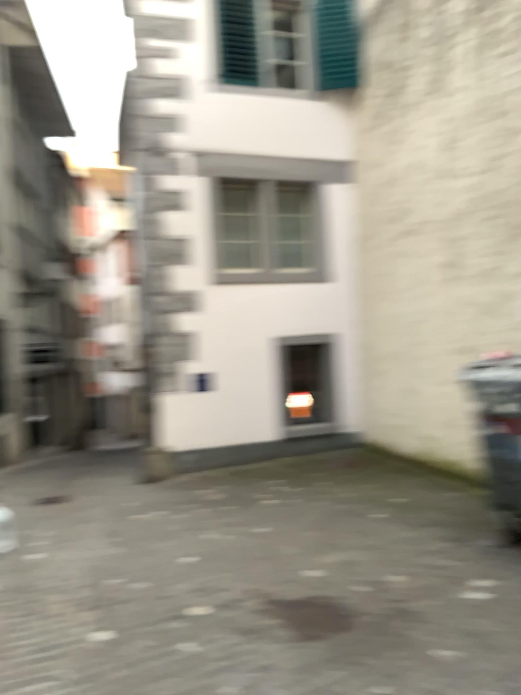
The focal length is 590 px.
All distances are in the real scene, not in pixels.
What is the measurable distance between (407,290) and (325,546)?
3.04 meters

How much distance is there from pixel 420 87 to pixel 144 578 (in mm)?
3646

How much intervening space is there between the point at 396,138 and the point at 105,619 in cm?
318

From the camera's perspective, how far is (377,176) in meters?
2.59

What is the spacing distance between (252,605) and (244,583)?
345mm

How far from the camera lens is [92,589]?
411cm

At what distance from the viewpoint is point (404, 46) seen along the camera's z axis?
2.34 metres

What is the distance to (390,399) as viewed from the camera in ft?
7.13

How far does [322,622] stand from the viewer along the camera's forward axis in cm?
323

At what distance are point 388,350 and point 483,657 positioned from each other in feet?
5.23

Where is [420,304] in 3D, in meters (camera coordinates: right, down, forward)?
(0.49, -0.13, 1.81)

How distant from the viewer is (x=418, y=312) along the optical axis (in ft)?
6.05

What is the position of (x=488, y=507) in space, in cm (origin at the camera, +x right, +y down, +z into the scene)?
(177, 127, 458)

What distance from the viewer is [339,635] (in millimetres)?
3061

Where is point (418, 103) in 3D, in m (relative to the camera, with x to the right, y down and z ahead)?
(0.52, -0.80, 1.94)

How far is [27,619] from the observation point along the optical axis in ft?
12.4

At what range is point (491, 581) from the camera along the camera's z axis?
3.49 metres
